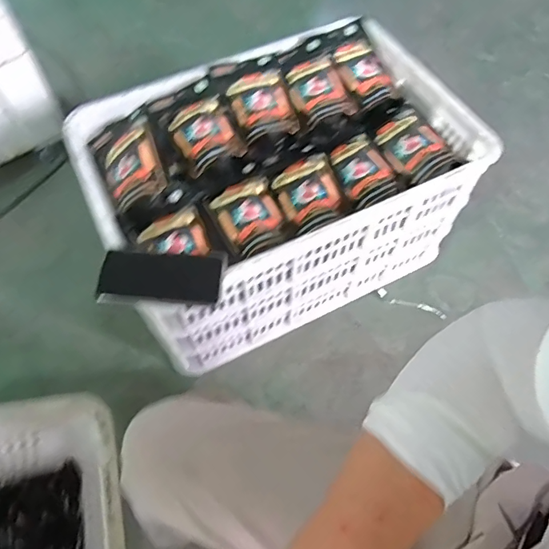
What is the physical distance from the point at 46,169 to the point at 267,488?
1.007 meters

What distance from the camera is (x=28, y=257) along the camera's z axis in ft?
3.383

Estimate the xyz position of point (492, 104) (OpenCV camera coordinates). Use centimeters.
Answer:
(57.0, -44.7, 117.5)

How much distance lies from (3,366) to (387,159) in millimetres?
792

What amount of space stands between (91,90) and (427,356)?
4.519 ft

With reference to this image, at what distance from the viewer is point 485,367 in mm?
276

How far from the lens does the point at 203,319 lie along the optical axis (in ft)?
2.273

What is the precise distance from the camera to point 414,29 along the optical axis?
1.222 metres

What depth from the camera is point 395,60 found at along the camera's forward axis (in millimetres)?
822

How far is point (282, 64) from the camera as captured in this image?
83.1cm

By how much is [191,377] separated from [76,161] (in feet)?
1.343

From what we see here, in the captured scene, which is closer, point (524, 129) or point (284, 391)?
point (284, 391)

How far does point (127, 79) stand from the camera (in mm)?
1364

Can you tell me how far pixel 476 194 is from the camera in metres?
1.013

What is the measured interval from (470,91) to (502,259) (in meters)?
0.526

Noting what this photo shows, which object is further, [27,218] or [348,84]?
[27,218]

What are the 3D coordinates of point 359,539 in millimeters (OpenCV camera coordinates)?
(45, 141, 252)

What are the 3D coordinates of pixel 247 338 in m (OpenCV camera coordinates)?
(-0.051, 0.118, 0.848)

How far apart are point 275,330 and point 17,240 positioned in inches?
25.61

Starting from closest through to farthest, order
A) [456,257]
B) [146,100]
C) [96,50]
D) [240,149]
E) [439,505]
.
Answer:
[439,505]
[240,149]
[146,100]
[456,257]
[96,50]

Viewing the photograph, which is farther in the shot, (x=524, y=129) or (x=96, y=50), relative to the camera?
(x=96, y=50)

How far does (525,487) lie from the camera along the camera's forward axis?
386 mm

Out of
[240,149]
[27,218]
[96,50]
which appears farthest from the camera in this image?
[96,50]
